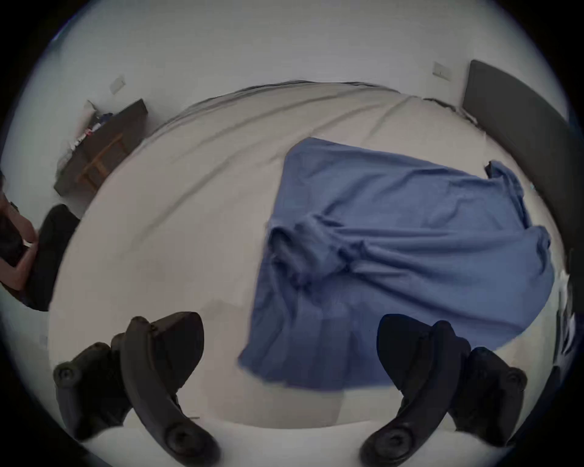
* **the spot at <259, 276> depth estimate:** 0.170 meters
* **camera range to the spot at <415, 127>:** 0.364 meters
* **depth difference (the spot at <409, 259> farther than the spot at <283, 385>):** 0.038 meters
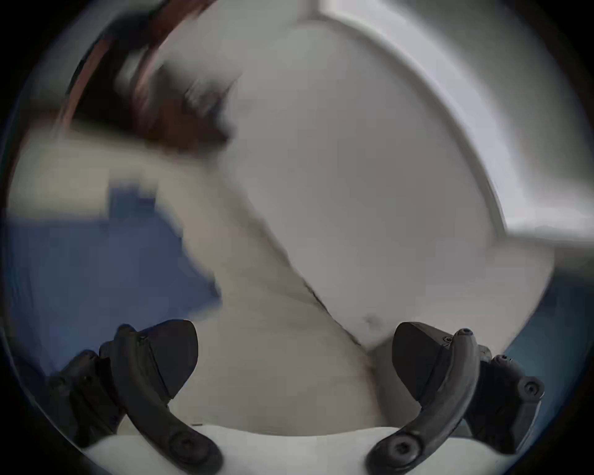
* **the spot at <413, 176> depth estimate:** 1.149 meters
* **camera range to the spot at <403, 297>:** 1.263 meters
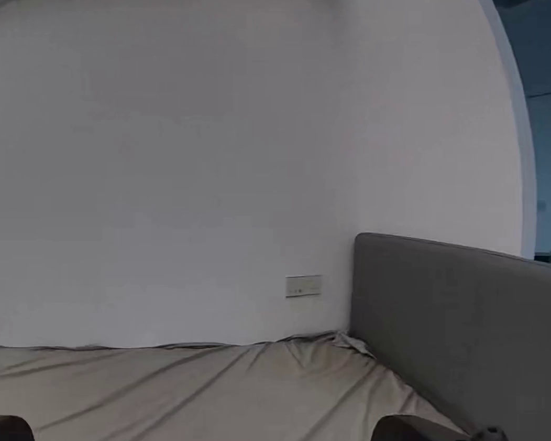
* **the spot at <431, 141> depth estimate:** 0.994 meters
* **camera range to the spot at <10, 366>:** 0.766 meters
